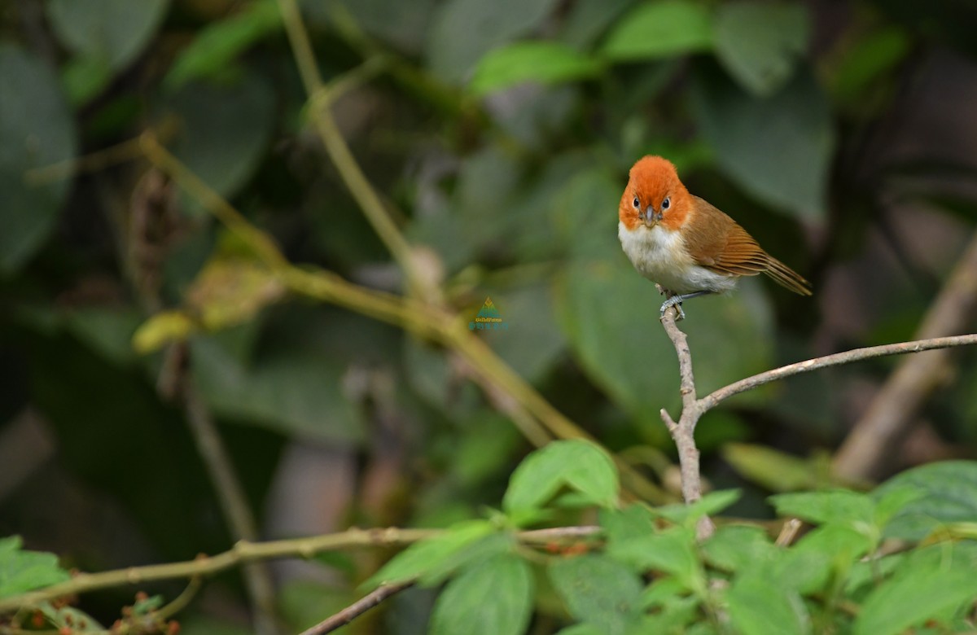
**For my lab report, what is the width of the bird? Use cm. Round it. Number only.**
5

**How far is the bird from me, looking through this camera? Use cm. Round it. Number only.**
63

